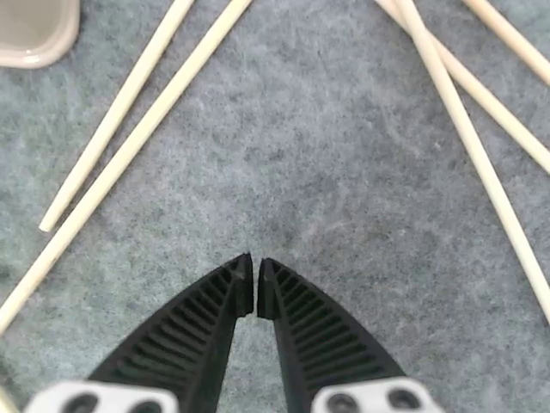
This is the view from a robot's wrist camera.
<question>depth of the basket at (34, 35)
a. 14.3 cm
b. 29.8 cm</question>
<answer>a</answer>
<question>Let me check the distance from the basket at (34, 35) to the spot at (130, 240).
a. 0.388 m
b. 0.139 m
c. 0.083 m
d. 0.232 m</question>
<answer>c</answer>
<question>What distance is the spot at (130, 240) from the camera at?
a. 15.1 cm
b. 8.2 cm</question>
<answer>a</answer>
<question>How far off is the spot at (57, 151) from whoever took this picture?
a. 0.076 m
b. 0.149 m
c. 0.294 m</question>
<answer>b</answer>
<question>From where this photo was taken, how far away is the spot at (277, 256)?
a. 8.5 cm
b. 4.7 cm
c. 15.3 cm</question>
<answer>c</answer>
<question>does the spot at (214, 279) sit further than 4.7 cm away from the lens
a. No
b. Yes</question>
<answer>b</answer>
